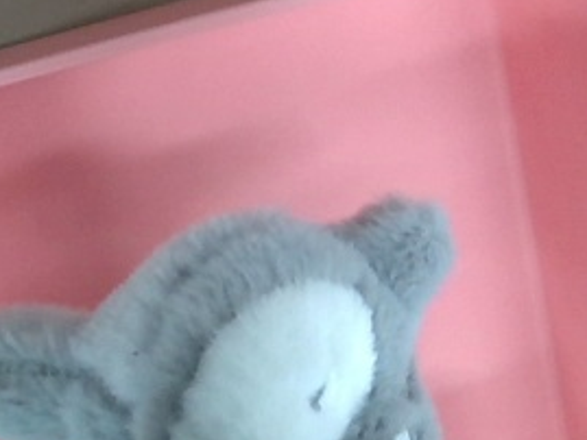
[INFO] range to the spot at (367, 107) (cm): 31.2
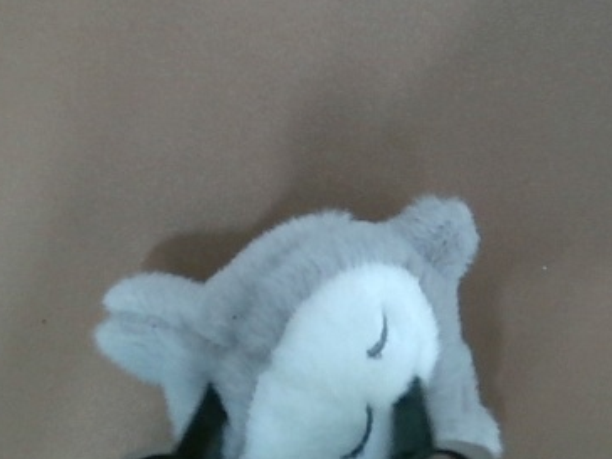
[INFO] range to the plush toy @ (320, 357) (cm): 13.8
